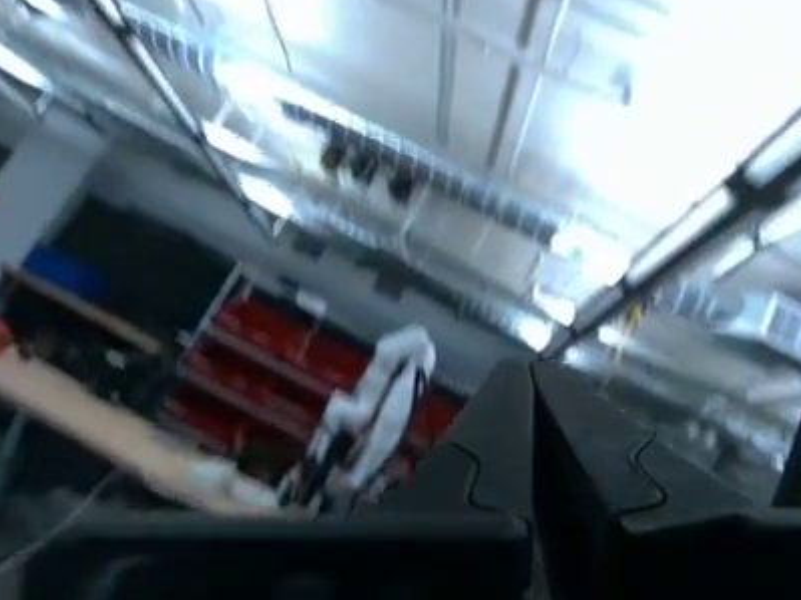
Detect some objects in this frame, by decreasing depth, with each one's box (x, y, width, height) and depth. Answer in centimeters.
1. ceiling light: [239, 173, 56, 46], 482.5 cm
2. ceiling light: [530, 285, 46, 40], 469.1 cm
3. ceiling light: [516, 317, 38, 34], 468.1 cm
4. ceiling light: [201, 120, 70, 45], 457.7 cm
5. ceiling light: [550, 225, 80, 60], 408.6 cm
6. silver air duct: [124, 4, 440, 243], 398.7 cm
7. blue bin: [22, 247, 86, 56], 379.4 cm
8. ceiling light: [624, 187, 111, 96], 232.6 cm

